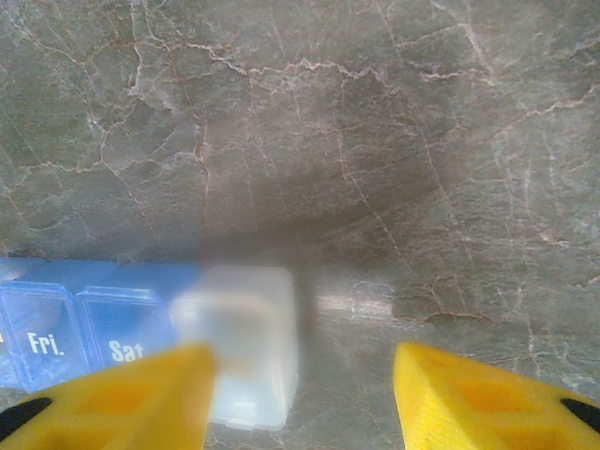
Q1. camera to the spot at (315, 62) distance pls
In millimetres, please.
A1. Approx. 87 mm

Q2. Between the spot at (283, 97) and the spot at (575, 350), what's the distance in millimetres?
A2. Approx. 102 mm

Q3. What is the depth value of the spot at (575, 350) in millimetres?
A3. Approx. 97 mm

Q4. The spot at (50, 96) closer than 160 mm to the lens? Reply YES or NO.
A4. YES

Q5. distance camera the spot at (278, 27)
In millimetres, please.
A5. Approx. 86 mm

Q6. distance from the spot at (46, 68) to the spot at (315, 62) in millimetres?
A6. Approx. 77 mm

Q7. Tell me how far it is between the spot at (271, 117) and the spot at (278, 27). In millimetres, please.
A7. Approx. 21 mm

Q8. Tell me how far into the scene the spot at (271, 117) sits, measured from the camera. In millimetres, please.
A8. Approx. 94 mm

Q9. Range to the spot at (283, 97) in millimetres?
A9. Approx. 91 mm

